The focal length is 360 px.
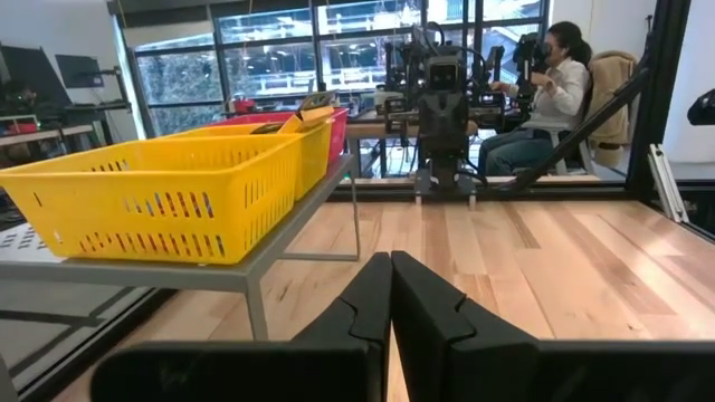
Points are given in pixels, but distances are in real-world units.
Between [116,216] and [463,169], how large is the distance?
2.188 ft

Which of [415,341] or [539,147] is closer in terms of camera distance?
[415,341]

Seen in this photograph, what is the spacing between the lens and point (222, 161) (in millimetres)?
288

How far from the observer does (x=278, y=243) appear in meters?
0.234

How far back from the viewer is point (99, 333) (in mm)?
373

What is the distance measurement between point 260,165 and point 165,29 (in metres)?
4.836

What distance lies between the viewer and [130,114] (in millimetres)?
4165

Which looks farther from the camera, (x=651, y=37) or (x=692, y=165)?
(x=692, y=165)

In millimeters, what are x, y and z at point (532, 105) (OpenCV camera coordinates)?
(990, -568, 2065)

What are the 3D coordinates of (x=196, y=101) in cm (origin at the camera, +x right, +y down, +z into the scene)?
(-194.3, -122.7, 426.8)

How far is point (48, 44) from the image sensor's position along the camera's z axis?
3471mm

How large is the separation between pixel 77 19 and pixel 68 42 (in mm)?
294

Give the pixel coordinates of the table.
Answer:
(385, 130)

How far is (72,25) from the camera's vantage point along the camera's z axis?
12.020 ft

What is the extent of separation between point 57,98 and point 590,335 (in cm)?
438.0

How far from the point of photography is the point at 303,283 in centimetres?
47.7

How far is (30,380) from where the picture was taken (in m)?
0.316

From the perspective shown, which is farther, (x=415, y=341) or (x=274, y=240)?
(x=274, y=240)
